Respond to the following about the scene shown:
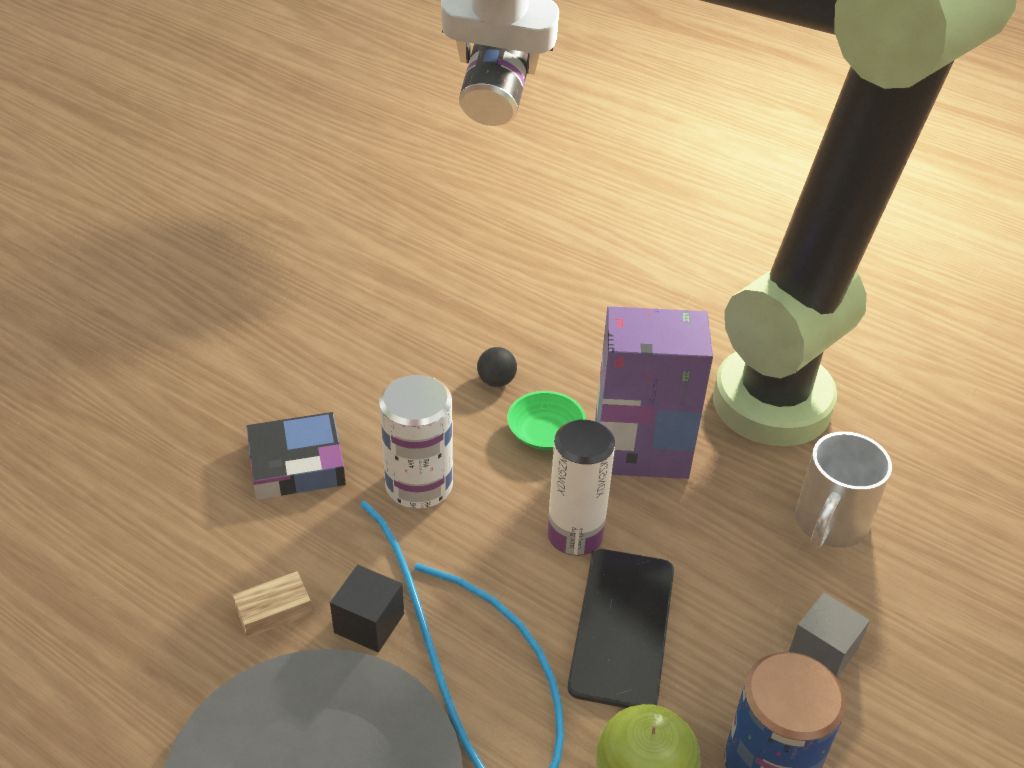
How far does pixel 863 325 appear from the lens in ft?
4.389

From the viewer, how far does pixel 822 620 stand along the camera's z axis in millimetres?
988

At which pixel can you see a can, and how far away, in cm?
(417, 441), 105.3 cm

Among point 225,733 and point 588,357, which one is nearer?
point 225,733

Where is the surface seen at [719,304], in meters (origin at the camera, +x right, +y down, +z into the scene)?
(0.242, -0.093, 1.358)

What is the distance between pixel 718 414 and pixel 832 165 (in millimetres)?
324

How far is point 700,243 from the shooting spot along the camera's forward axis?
144.3 centimetres

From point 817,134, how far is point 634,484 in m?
0.727

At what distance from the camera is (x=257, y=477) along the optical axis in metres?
1.109

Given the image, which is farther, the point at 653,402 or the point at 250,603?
the point at 653,402

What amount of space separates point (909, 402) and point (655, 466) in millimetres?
307

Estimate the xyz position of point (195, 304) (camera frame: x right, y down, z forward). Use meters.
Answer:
(-0.362, -0.091, 1.333)

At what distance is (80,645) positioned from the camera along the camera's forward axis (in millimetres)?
1002

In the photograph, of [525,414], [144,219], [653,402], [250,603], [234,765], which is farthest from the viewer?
[144,219]

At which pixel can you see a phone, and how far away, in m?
(622, 630), 1.018 m

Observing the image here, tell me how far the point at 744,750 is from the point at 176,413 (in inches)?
26.08

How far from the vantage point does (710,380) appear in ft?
4.148

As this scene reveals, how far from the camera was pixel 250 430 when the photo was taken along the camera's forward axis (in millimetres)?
1154

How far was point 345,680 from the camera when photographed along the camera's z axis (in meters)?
0.972
